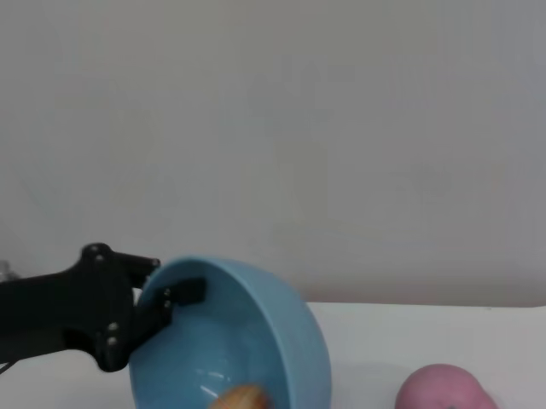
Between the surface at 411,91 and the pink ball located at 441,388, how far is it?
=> About 22.6 centimeters
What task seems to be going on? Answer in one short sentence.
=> The gripper is holding a blue bowl on its side, seemingly to tip out what's inside.
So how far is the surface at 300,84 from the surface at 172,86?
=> About 13.7 centimeters
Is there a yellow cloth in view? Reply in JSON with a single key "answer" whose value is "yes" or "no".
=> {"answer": "no"}
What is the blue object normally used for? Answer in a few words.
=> holding food or drink
